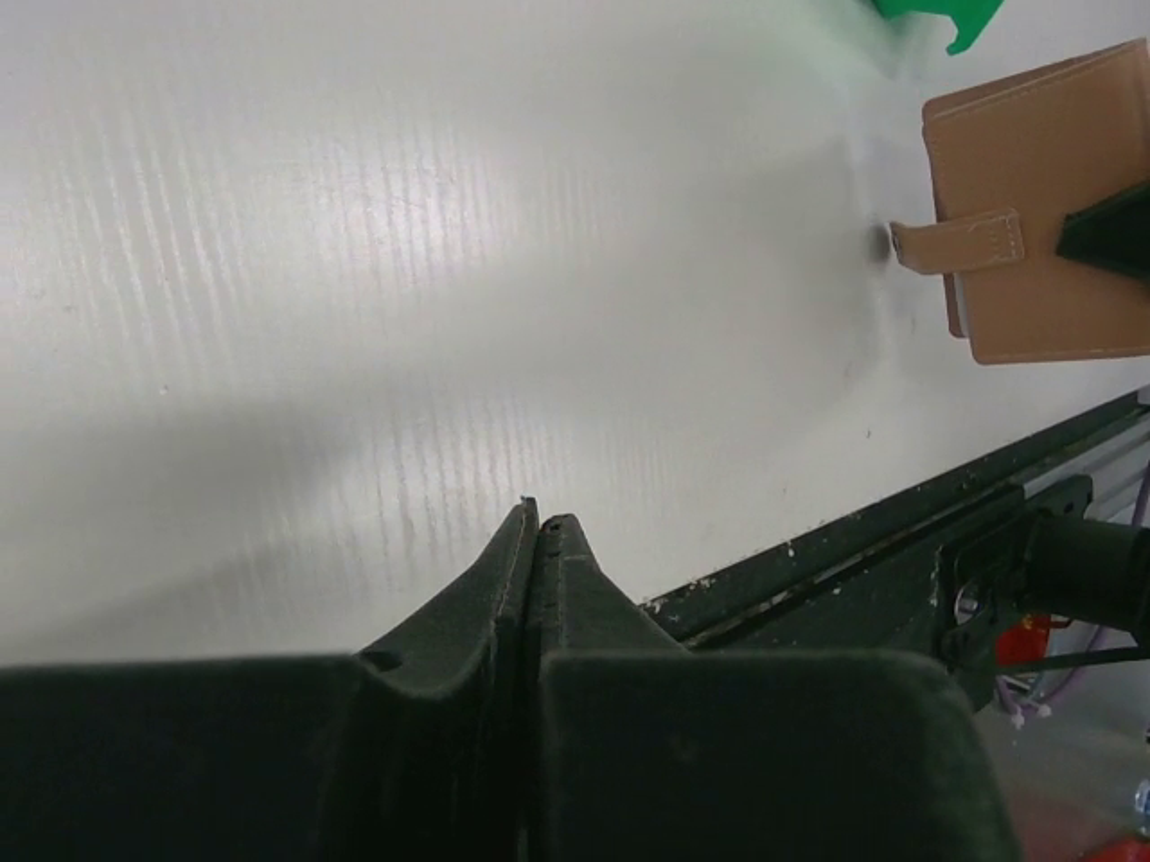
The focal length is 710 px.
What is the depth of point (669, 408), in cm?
26.4
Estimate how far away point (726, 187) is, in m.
0.274
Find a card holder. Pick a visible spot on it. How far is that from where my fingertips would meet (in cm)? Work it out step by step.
Where the fingertips would meet: at (549, 528), depth ≈ 14.9 cm
Card holder: at (1043, 198), depth ≈ 25.5 cm
Ahead = object depth - fingertip depth = 25.5 - 14.9 = 10.6 cm
Right of the fingertips ≈ 17.6 cm
Down from the fingertips ≈ -10.7 cm
Straight-line distance = √(ahead² + right² + down²) = √(10.6² + 17.6² + (-10.7)²) = 23.2 cm
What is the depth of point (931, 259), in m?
0.291
